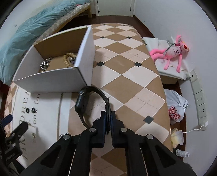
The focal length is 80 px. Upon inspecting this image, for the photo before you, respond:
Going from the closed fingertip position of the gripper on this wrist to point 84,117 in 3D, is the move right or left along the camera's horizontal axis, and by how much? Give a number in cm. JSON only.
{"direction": "left", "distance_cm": 4.0}

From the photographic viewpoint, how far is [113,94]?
146mm

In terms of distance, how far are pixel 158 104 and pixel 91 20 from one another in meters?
1.965

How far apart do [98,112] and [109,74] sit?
0.077 metres

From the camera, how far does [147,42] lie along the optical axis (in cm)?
57.2

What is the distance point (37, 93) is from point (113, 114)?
191 millimetres

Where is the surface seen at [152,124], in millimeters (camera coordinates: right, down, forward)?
(74, 54, 118)

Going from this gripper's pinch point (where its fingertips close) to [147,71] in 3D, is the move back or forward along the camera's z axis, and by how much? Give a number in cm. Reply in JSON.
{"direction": "forward", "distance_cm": 3.3}

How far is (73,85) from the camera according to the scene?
12.3 centimetres

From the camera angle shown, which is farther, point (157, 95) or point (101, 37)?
point (101, 37)

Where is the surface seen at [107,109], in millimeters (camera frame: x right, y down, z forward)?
(0, 26, 120)

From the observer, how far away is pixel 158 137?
4.15 inches

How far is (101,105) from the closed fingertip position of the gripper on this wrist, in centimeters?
2.2

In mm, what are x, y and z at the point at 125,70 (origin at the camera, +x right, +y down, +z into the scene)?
(37, -44, 166)

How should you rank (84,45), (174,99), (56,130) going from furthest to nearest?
(174,99)
(56,130)
(84,45)

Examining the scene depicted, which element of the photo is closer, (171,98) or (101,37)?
(101,37)

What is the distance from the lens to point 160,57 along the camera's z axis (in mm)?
506

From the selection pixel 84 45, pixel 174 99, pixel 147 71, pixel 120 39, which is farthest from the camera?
pixel 174 99

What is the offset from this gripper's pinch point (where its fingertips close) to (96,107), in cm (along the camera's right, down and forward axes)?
(-2.0, -1.0, 0.9)

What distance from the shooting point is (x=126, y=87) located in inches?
5.94

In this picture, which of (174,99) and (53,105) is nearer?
(53,105)

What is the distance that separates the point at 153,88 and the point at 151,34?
127.0 cm

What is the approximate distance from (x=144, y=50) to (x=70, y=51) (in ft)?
0.653

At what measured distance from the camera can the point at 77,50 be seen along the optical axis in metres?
0.188

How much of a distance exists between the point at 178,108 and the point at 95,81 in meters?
0.519

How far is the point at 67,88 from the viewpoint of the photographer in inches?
5.35

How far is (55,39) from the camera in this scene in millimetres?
142
